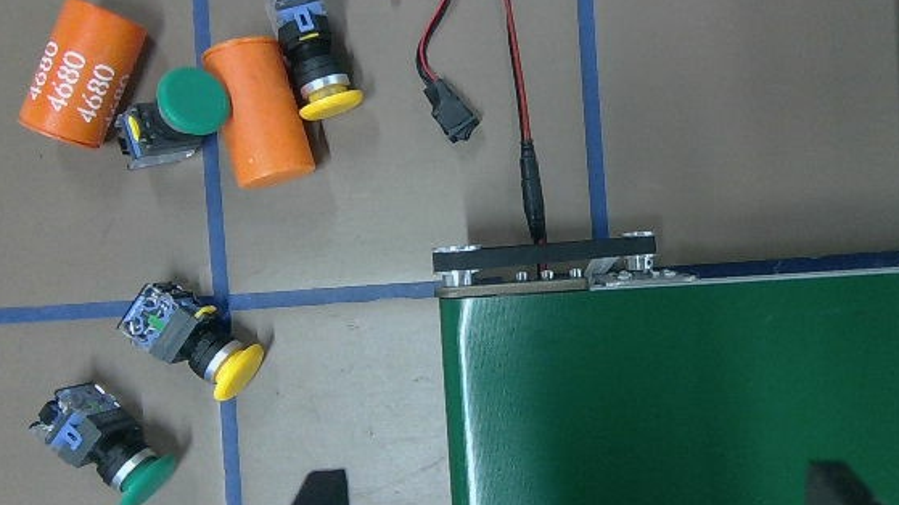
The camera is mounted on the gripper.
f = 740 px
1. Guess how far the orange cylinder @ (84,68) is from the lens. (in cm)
Close to 43.0 centimetres.
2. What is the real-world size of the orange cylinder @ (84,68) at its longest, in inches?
It measures roughly 3.1 inches.
